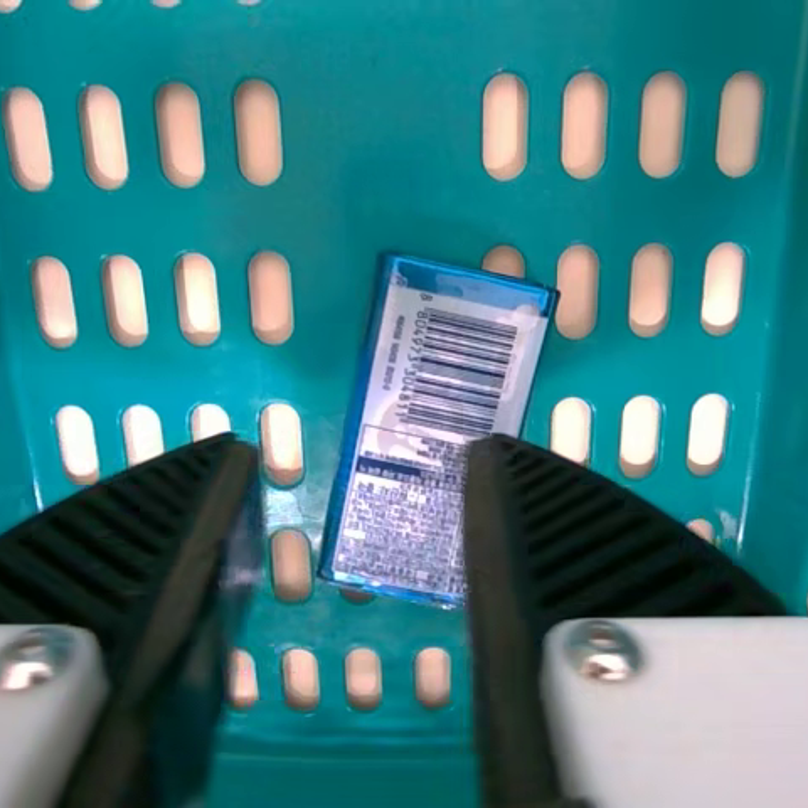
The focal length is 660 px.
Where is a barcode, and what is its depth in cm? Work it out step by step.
Location: (460, 354)
Edge pixels: (444, 430), (468, 316)
Size in pixels = √((468 - 444)² + (430 - 316)²) = 116 px
Physical size ≈ 2.6 cm
Depth = focal length · physical size / size in pixels = 660 · 2.6 / 116 = 14.8 cm
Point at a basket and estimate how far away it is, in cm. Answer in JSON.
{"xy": [721, 177], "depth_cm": 15.0}
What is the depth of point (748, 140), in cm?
14.8
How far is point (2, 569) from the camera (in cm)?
8.4
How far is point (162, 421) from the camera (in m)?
0.17
